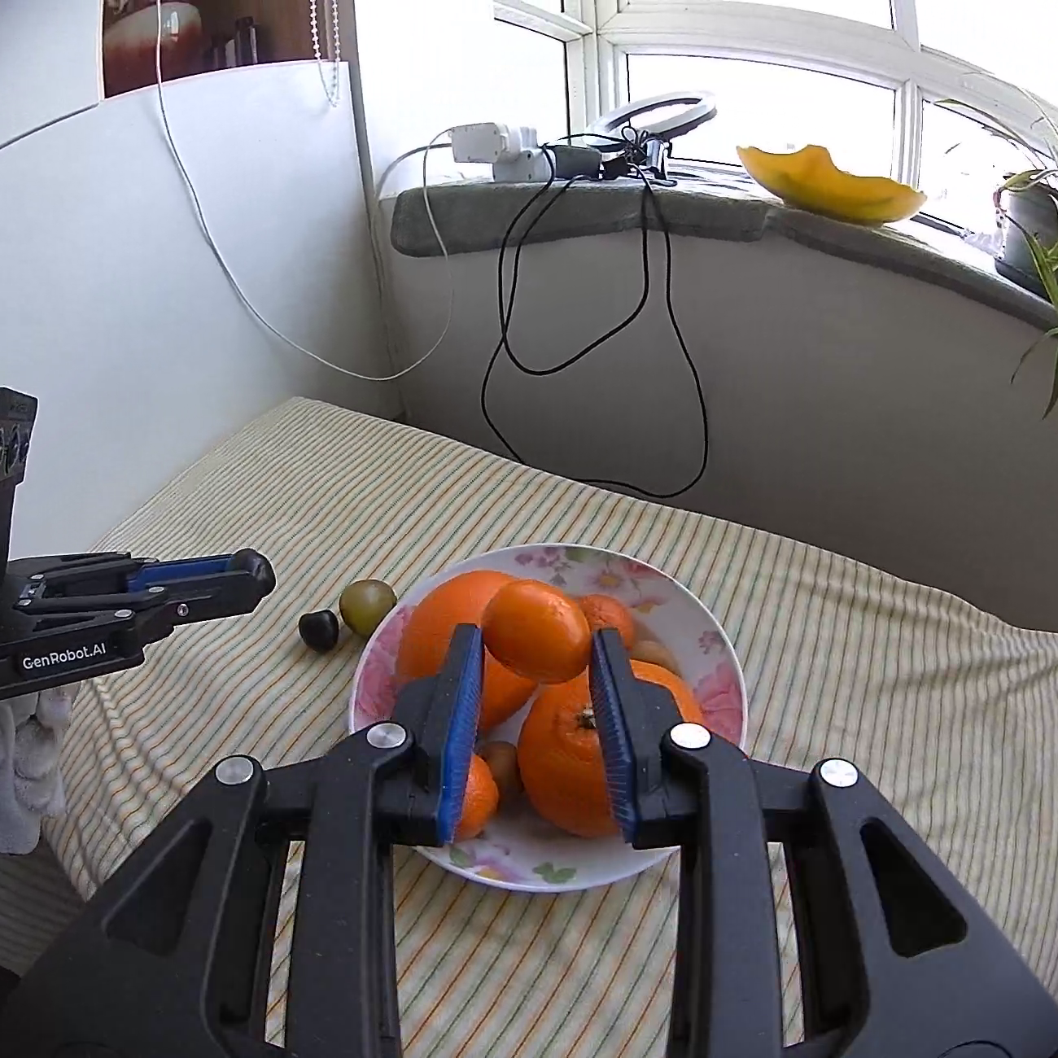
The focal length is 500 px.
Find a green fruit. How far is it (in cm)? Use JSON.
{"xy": [366, 601], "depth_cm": 26.0}
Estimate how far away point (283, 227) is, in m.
0.431
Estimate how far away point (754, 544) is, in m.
0.303
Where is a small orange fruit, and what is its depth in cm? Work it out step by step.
Location: (534, 630)
Opposite edges: (514, 672), (562, 592)
Size in the image = √((562 - 514)² + (672 - 592)²) = 93 px
Actual size ≈ 2.3 cm
Depth = focal length × actual size / size in the image = 500 × 2.3 / 93 = 12.4 cm
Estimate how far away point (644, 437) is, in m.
0.525
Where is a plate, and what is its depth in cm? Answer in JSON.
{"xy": [525, 854], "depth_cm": 16.0}
